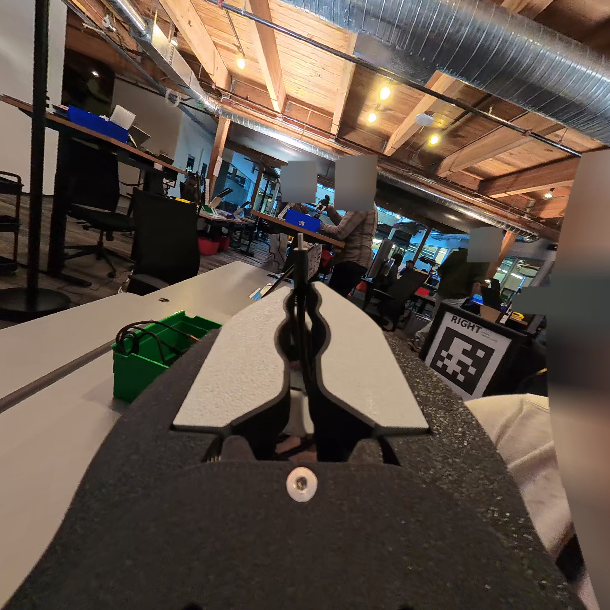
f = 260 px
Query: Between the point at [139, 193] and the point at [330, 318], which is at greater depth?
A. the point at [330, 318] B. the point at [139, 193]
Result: B
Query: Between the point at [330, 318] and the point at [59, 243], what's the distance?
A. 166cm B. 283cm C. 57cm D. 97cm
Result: B
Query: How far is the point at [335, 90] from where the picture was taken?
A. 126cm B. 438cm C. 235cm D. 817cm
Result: B
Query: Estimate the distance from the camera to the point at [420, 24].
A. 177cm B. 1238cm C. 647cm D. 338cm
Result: A
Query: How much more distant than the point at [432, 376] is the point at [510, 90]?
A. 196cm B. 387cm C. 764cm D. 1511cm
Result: A
